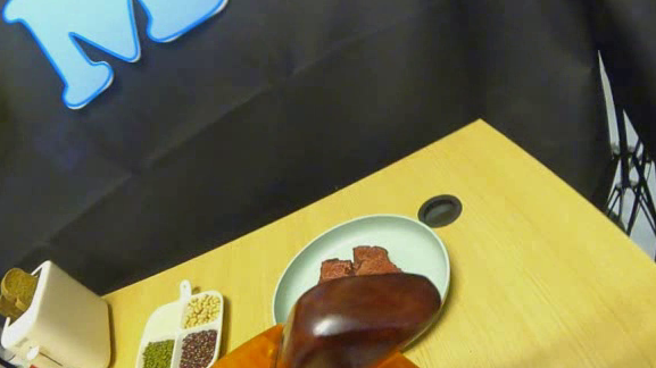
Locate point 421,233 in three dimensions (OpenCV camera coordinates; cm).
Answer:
(10.7, 6.4, 40.6)

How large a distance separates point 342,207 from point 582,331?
0.385m

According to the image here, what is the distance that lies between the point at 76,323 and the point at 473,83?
816 mm

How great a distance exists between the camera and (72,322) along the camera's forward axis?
1.413 ft

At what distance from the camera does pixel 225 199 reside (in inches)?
25.83

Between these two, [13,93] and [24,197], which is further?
[24,197]

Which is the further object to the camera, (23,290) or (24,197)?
(24,197)

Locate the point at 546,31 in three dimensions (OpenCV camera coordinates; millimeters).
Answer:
(381, -294, 495)

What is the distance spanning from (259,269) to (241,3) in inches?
18.20

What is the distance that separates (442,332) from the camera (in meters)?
0.302

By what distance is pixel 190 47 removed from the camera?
51.7 centimetres

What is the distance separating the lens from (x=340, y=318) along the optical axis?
68 mm

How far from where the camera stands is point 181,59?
524mm

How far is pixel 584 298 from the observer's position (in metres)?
0.249

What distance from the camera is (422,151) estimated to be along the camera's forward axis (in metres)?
0.572

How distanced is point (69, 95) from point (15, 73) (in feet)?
0.450

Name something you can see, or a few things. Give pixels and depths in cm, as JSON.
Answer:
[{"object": "wooden spoon", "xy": [350, 333], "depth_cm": 6.7}]

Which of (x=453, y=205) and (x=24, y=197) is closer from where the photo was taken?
(x=453, y=205)
